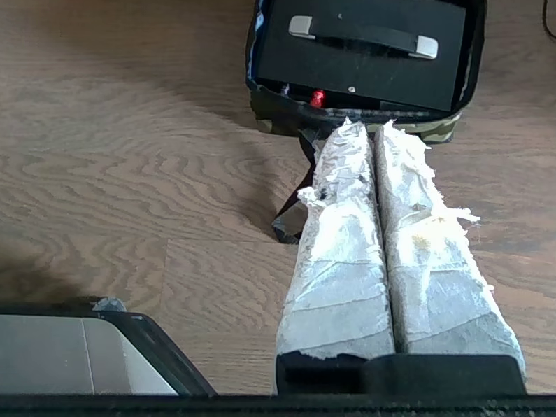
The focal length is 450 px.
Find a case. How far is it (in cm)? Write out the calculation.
Position in the image: (364, 64)
Endpoints: (249, 25), (478, 72)
Apparent size = √((478 - 249)² + (72 - 25)²) = 234 px
True size ≈ 30.3 cm
Distance = focal length · true size / apparent size = 450 · 30.3 / 234 = 58.3 cm
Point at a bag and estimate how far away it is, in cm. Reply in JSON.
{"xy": [436, 129], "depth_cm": 60.5}
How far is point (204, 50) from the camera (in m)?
0.763
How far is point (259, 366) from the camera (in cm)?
63.9
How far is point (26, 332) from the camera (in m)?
0.412
